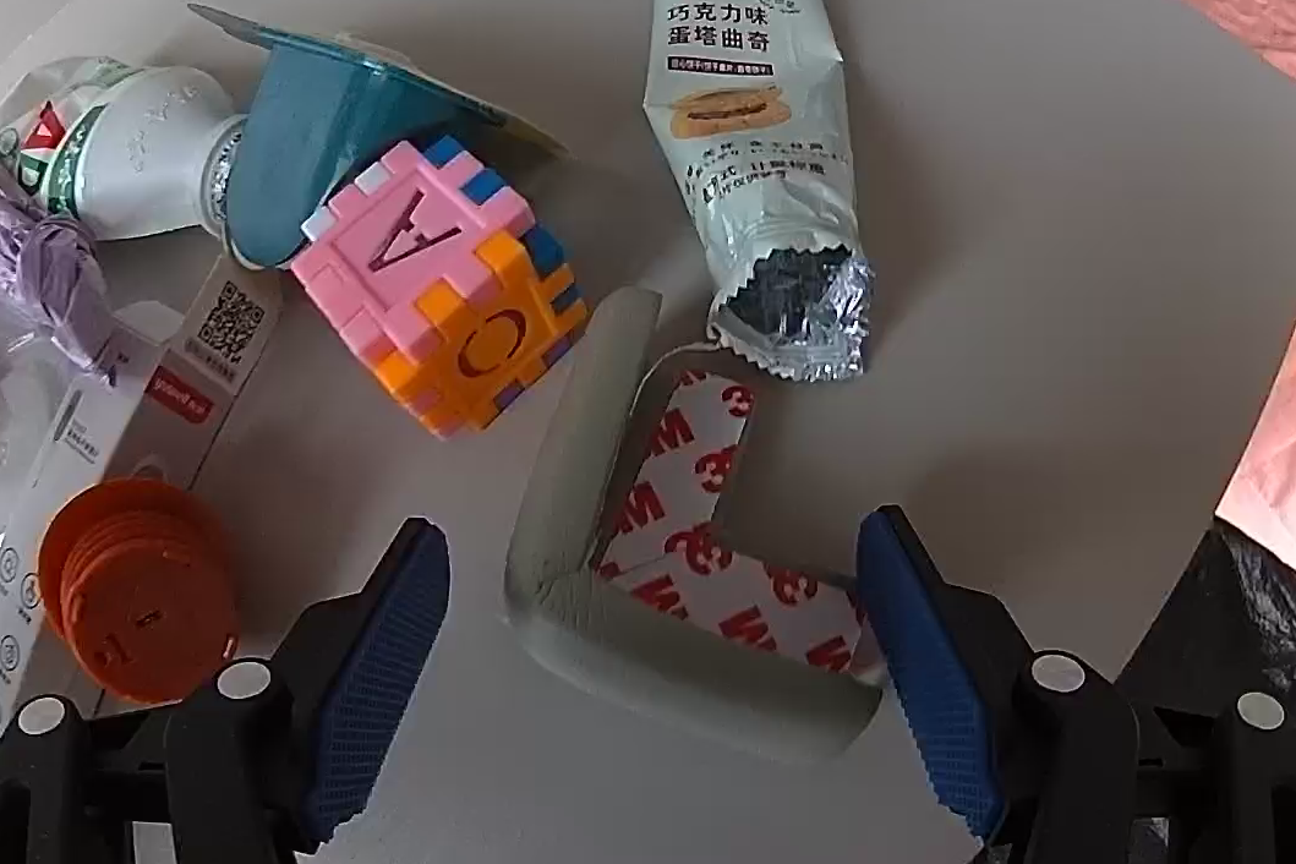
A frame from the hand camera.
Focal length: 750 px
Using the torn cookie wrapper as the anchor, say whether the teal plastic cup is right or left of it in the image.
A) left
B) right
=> A
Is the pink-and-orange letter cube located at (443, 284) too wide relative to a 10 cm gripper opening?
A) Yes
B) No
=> B
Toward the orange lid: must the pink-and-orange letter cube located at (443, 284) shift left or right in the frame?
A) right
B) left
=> B
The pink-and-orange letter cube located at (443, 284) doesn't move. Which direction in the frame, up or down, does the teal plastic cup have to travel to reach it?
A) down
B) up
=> A
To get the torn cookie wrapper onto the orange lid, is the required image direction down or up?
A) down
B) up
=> A
